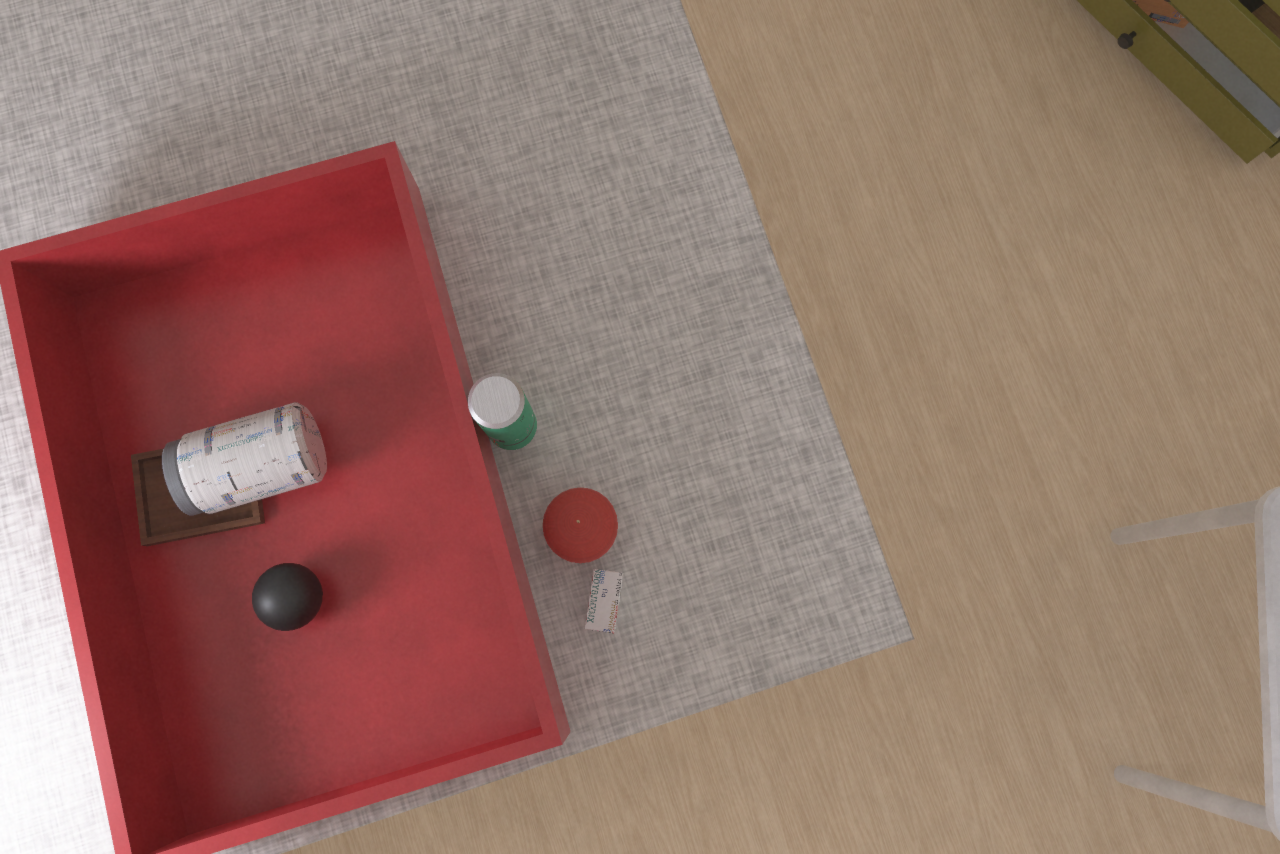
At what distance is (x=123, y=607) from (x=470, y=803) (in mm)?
812

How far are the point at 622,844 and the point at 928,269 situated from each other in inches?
42.79

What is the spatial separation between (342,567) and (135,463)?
0.785ft

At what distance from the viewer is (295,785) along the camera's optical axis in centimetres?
106.6

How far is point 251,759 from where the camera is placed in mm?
1070

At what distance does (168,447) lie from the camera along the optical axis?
1.054m

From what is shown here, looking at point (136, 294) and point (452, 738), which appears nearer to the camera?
point (452, 738)

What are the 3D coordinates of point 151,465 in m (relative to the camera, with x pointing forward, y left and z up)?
(1.120, 0.507, -0.040)

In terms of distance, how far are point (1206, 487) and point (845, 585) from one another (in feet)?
3.351

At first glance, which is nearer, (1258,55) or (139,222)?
(139,222)

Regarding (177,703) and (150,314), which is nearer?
(177,703)

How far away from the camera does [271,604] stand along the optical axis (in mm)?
1034

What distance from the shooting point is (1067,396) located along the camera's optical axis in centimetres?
183.5

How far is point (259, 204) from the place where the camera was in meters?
1.078

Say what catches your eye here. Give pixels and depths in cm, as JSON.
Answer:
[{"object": "jar", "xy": [244, 460], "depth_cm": 103.8}, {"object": "can", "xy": [502, 411], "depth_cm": 100.1}]

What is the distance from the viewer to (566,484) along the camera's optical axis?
112.3 cm

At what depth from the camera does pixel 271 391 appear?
1138 mm

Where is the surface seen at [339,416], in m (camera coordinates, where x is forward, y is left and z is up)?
(1.133, 0.316, 0.011)
